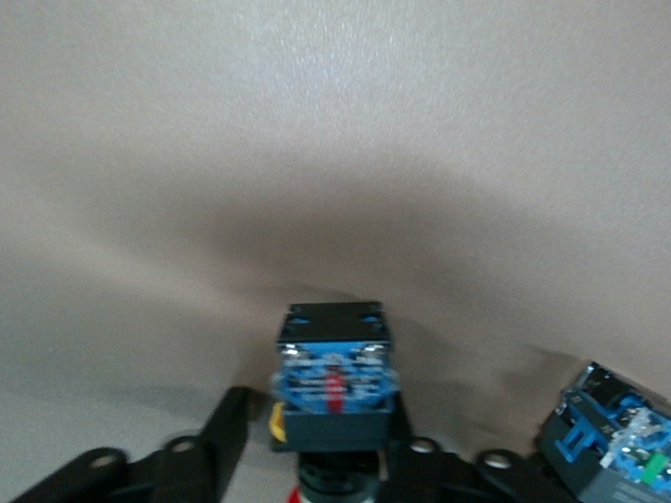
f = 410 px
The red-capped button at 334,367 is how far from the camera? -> approximately 4.8 in
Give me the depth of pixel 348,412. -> approximately 5.0 in
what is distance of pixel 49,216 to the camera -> approximately 5.3 in
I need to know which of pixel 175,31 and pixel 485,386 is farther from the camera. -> pixel 485,386
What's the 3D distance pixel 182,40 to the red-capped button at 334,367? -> approximately 4.2 in
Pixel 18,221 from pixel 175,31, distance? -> approximately 3.3 in
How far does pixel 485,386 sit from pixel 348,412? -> approximately 2.4 in
